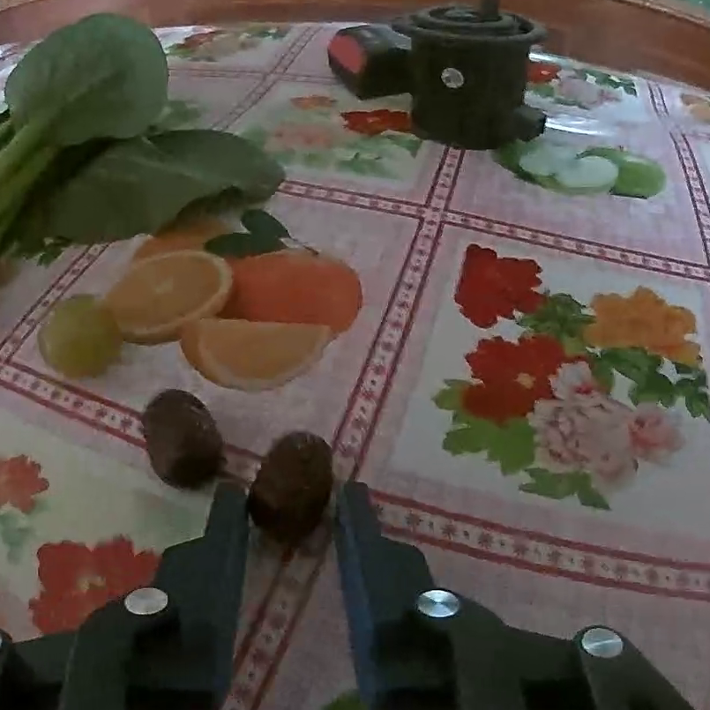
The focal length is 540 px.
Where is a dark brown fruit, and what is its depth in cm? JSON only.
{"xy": [179, 426], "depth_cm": 13.3}
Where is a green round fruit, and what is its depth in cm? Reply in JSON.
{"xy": [80, 339], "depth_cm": 15.7}
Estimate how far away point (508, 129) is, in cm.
22.2
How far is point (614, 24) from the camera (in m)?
0.70
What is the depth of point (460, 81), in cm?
20.9
